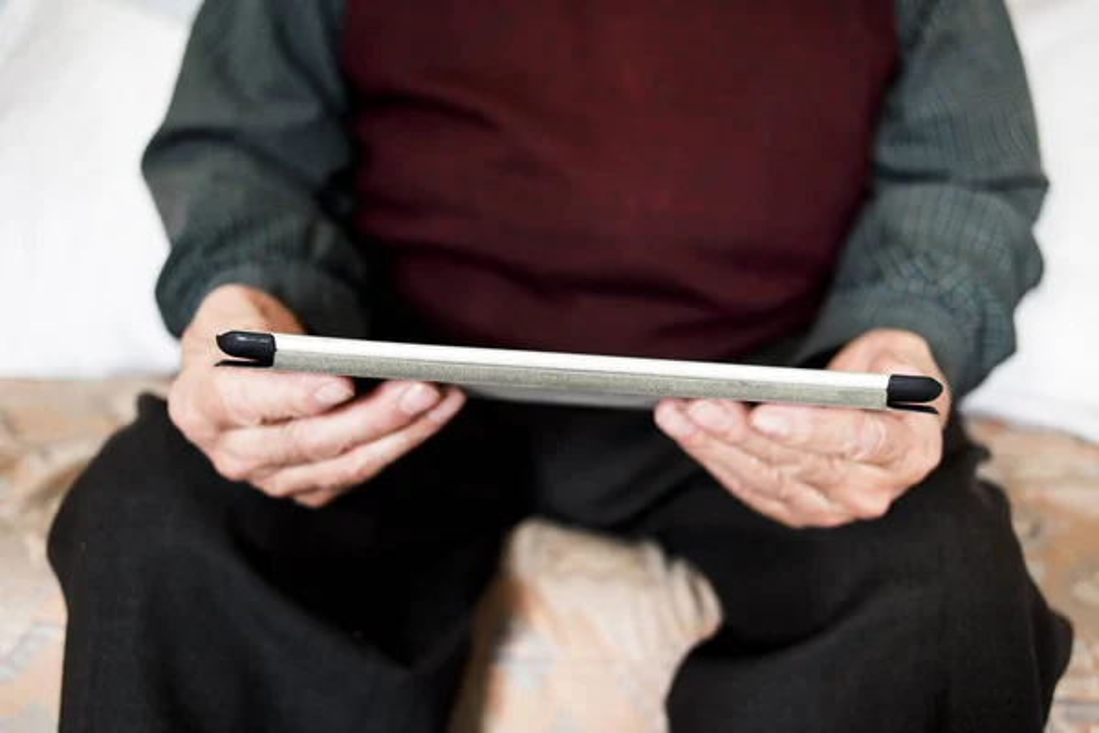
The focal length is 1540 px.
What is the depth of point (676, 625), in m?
0.754
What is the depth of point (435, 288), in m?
0.786
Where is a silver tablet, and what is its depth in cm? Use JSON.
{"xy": [576, 376], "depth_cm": 53.0}
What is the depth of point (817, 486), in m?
0.674
